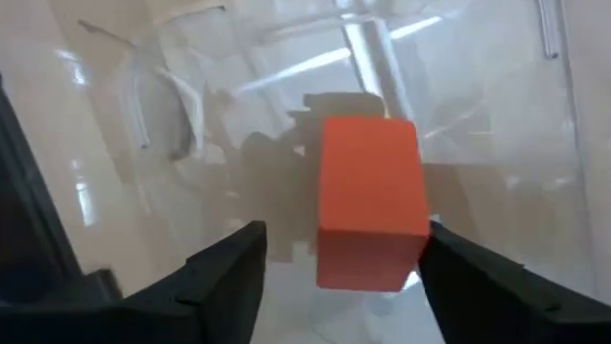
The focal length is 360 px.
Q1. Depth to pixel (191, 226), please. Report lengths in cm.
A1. approximately 15.4cm

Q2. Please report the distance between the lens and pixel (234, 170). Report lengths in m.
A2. approximately 0.144m

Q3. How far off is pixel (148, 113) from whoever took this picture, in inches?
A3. approximately 6.0in

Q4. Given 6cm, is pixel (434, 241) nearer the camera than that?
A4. nope

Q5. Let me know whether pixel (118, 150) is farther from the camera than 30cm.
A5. nope

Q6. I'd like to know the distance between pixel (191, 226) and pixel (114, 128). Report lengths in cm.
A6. approximately 5.5cm

